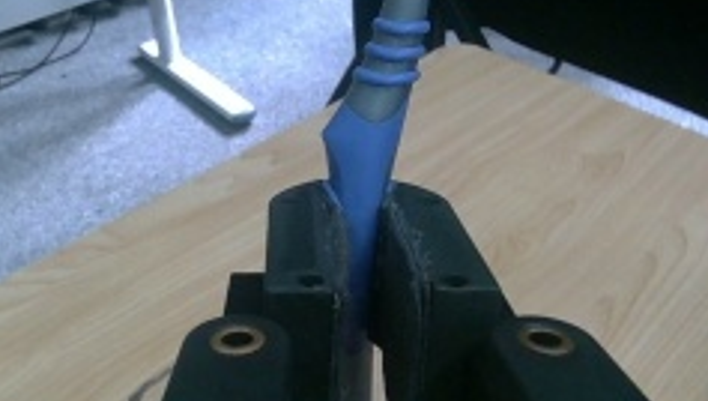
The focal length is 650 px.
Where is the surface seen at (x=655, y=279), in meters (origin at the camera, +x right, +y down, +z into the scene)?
(0.165, 0.044, 0.374)

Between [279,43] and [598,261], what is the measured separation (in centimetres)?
165.9

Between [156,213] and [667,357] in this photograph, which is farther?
[156,213]

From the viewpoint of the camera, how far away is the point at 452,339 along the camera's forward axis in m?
0.08

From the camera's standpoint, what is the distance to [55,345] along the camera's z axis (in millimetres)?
331

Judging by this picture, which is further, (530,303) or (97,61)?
(97,61)

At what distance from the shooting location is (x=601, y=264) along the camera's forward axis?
38.1cm

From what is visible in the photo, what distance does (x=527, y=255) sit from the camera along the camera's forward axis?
1.265 feet

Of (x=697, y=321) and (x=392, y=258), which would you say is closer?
(x=392, y=258)

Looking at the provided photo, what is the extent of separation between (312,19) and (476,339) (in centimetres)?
204.8

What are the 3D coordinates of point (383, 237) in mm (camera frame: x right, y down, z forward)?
(4, 6, 99)

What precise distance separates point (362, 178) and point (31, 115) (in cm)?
175.4

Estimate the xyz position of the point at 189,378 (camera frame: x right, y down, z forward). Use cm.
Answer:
(-1.7, 1.8, 6.5)

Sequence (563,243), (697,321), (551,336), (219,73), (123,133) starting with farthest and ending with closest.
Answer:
(219,73), (123,133), (563,243), (697,321), (551,336)

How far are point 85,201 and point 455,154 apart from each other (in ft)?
3.65

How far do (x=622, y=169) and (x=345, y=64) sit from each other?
4.678 ft

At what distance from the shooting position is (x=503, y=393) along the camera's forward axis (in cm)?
7.1

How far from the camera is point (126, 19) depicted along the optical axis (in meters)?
2.04

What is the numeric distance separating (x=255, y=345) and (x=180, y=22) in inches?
83.48

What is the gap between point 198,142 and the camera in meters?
1.53

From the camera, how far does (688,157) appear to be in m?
0.46

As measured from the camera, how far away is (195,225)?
1.330 feet

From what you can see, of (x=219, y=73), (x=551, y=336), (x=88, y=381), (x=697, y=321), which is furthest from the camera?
(x=219, y=73)
